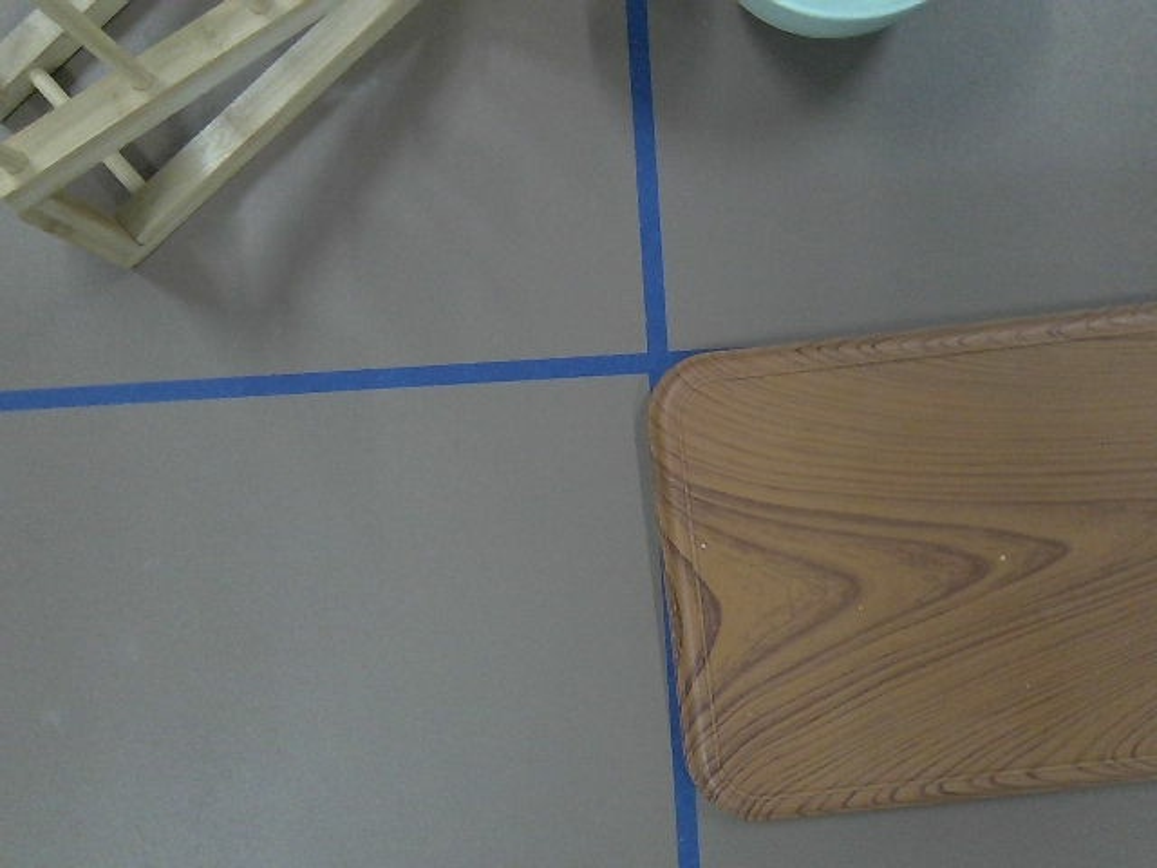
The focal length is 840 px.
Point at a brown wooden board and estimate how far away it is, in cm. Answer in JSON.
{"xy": [910, 519], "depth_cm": 38.5}
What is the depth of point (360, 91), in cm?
41.3
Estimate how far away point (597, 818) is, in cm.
39.7
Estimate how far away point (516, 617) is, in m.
0.402
